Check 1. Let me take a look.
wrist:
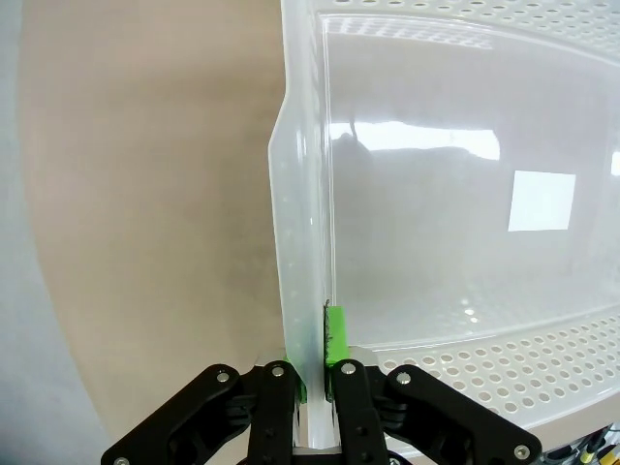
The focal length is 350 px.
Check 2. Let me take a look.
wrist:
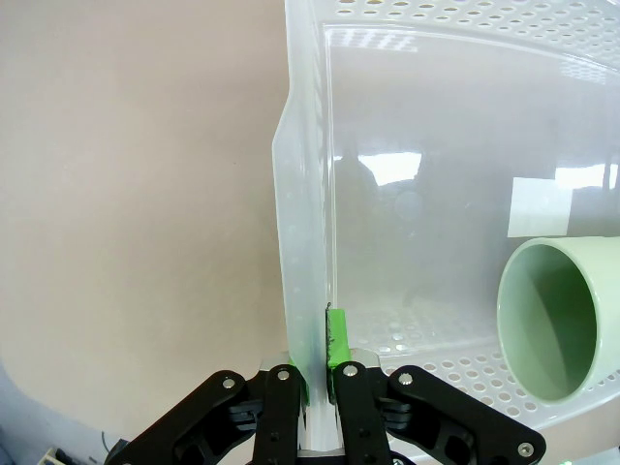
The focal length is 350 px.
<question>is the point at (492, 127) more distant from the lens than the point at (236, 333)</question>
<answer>No</answer>
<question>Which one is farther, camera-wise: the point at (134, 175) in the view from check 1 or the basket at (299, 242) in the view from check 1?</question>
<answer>point at (134, 175) in the view from check 1</answer>
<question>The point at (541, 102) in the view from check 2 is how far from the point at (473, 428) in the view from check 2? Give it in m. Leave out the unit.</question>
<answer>0.193</answer>
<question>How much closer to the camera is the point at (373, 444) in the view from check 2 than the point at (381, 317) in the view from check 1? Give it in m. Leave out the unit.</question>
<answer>0.125</answer>
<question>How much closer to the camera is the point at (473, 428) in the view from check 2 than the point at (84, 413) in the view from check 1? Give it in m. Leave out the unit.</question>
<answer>0.162</answer>
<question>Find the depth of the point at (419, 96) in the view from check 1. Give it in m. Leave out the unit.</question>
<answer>0.158</answer>
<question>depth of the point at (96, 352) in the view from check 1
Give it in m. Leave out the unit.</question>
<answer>0.210</answer>
